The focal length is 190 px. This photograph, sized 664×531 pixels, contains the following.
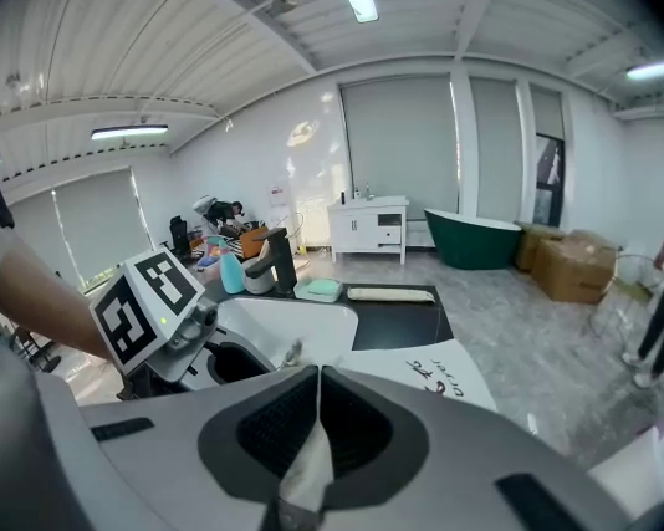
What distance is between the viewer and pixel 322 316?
453 millimetres

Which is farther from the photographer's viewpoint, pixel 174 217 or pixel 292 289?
pixel 174 217

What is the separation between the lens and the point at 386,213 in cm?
219.9

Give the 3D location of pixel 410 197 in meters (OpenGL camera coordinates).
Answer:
(1.143, 0.992, -2.559)

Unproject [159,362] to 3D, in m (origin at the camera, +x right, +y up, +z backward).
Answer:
(-0.132, -0.073, -0.100)

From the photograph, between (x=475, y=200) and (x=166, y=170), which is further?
(x=166, y=170)

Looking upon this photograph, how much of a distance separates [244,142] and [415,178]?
113.05 inches

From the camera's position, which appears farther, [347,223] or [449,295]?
[347,223]

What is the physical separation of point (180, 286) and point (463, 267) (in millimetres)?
2568

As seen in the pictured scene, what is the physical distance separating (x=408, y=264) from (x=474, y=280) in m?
0.806

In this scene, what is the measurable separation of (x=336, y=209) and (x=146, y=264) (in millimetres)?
2355

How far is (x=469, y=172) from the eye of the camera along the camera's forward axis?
6.794ft

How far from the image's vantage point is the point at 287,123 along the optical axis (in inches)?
98.45

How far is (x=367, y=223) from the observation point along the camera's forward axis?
7.567ft

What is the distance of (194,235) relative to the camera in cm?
369.3

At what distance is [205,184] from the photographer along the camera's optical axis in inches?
131.34

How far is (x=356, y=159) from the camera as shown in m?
2.571

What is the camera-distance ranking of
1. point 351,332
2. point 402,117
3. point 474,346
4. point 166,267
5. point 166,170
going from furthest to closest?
1. point 166,170
2. point 402,117
3. point 474,346
4. point 351,332
5. point 166,267

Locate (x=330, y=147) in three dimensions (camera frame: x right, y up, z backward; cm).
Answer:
(-1.0, 173.0, -251.7)

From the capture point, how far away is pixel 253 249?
10.025 ft

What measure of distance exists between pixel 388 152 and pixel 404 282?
6.026 ft

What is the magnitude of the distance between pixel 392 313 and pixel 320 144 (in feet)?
9.425

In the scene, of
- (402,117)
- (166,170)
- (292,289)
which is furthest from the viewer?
(166,170)
